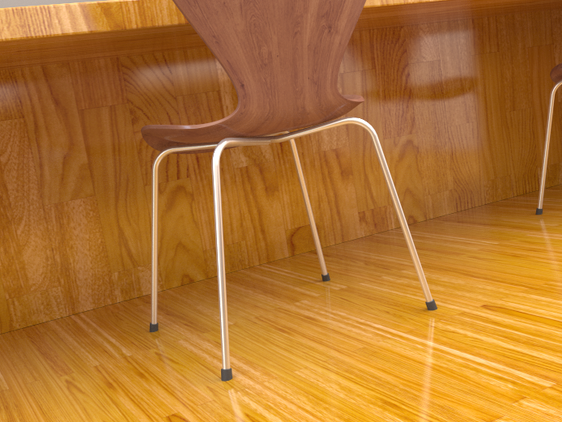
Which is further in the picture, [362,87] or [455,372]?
[362,87]

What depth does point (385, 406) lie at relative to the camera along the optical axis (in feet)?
3.01

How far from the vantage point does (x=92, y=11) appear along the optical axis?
1.18 metres

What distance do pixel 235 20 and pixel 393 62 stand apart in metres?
1.02

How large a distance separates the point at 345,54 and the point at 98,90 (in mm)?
677

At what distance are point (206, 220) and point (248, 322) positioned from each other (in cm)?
47

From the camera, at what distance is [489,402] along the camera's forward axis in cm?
88

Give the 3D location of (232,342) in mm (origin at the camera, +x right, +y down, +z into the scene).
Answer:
(-86, 233, 1270)

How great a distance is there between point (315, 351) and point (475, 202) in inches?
47.3

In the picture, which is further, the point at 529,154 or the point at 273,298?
the point at 529,154

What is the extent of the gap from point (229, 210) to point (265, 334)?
0.58m

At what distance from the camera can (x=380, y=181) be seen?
202 cm

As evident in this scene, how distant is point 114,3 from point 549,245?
1.05 m

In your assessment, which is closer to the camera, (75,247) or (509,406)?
(509,406)

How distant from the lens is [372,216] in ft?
6.63

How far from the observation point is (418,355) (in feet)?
3.52

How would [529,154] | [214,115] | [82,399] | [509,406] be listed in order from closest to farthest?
[509,406] → [82,399] → [214,115] → [529,154]

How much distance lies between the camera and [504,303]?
49.3 inches

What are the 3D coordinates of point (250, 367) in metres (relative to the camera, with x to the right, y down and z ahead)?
(-0.05, 0.25, 1.13)

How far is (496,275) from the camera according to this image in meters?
1.43

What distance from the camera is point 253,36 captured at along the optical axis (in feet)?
3.62

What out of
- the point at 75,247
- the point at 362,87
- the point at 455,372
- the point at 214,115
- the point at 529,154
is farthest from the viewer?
the point at 529,154

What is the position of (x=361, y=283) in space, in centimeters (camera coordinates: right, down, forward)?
(17, 16, 152)
